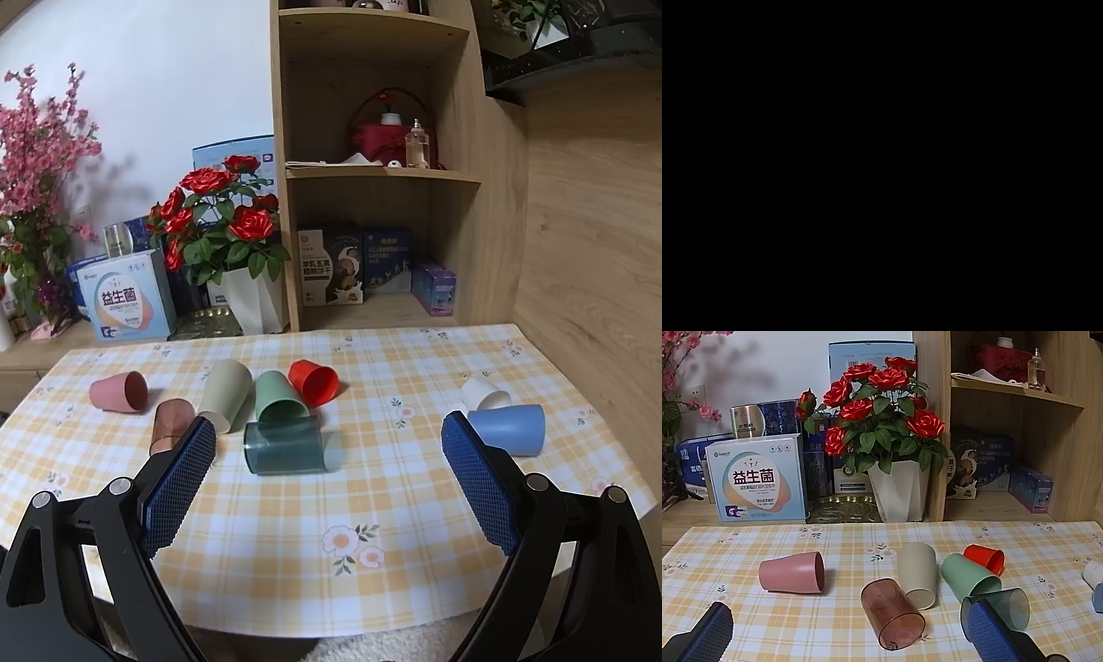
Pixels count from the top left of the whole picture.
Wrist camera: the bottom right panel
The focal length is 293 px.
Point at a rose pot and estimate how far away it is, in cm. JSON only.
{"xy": [898, 492], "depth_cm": 70.9}
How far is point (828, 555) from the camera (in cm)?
61.4
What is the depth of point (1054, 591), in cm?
45.0
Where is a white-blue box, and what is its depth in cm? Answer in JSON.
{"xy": [755, 479], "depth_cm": 78.1}
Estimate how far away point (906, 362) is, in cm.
59.1
